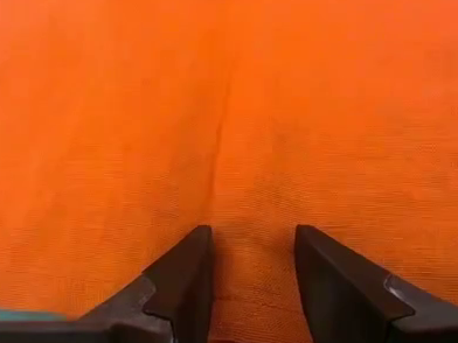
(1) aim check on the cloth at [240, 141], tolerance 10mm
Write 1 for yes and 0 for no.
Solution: 0
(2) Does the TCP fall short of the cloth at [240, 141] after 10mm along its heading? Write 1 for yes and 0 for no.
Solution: 1
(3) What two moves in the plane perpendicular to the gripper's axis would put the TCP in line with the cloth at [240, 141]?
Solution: 3mm to the left, 24mm up
